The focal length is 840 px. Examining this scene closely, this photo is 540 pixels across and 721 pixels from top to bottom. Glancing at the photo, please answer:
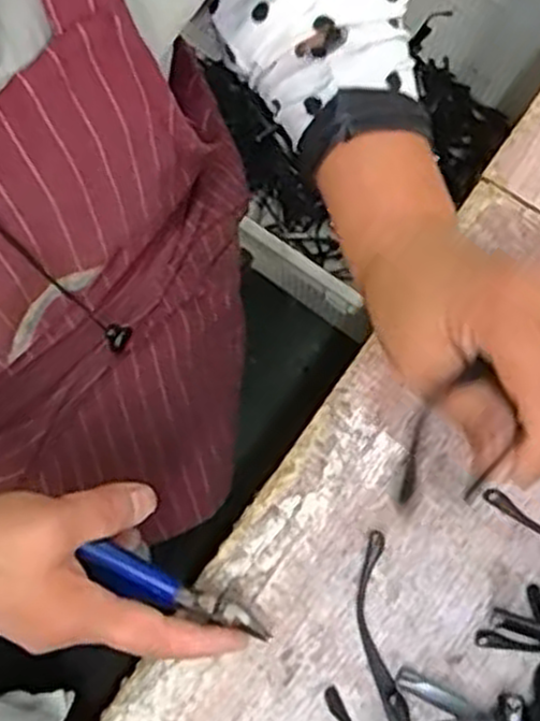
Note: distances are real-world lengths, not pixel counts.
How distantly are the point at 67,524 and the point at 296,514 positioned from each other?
0.11 metres

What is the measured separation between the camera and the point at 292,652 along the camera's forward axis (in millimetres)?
399

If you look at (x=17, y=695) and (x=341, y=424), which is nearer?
(x=341, y=424)

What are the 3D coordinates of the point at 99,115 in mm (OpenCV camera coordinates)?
(-56, -81, 271)

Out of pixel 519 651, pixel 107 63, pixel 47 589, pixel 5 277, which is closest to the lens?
pixel 107 63

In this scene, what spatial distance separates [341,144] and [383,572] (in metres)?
0.20

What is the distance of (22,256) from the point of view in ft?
0.95

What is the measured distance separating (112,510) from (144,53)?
0.19m

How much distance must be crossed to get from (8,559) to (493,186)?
11.33 inches

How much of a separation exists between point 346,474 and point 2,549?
15.8cm

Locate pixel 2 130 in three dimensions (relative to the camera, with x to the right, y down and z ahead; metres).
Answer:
(-0.081, -0.070, 0.249)

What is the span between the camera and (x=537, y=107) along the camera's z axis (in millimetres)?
432

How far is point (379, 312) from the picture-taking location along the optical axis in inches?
13.13

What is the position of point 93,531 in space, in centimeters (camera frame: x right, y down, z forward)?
(-7.4, 7.0, 35.8)

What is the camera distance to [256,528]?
0.41 meters

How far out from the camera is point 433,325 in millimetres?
309

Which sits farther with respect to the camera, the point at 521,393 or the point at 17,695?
the point at 17,695

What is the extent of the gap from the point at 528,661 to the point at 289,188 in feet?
2.75

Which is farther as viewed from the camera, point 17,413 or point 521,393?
point 17,413

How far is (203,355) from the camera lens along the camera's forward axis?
51.5 cm

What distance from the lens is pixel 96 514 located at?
1.183 feet

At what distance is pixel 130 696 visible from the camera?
39.9 cm

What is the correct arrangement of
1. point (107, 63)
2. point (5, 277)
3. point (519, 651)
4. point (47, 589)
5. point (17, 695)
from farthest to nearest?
point (17, 695) > point (519, 651) > point (47, 589) > point (5, 277) > point (107, 63)
